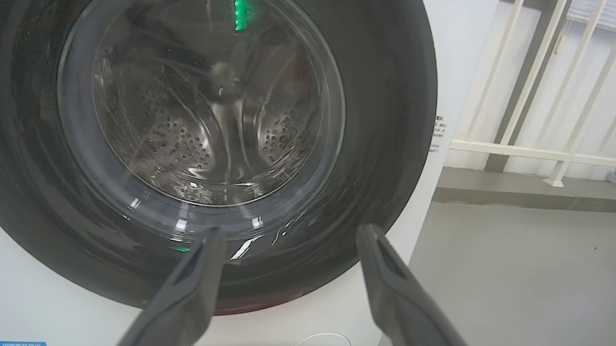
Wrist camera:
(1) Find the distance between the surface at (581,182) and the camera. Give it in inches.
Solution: It's 61.0 inches away.
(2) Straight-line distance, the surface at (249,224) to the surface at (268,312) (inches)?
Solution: Estimated: 5.6 inches.
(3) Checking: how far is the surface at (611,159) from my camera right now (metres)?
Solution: Approximately 1.510 metres.
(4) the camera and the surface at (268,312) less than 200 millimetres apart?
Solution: no
